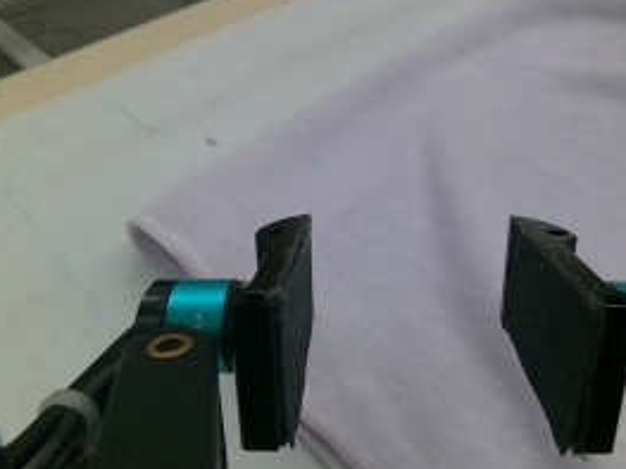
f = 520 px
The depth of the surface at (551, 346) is 81 mm.
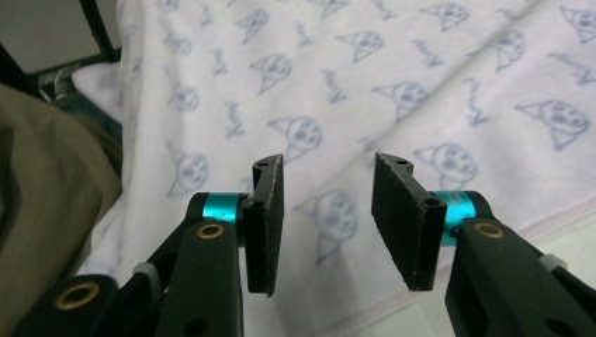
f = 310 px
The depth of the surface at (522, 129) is 143 mm.
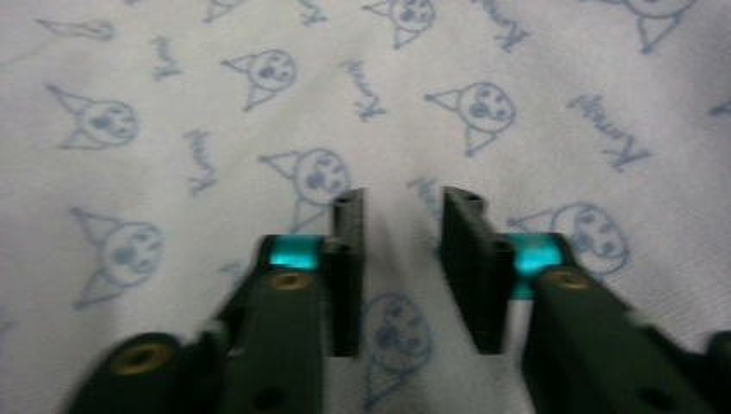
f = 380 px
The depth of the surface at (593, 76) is 134 mm.
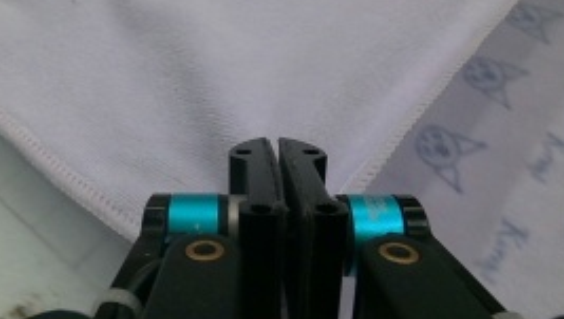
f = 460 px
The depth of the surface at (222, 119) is 178 mm.
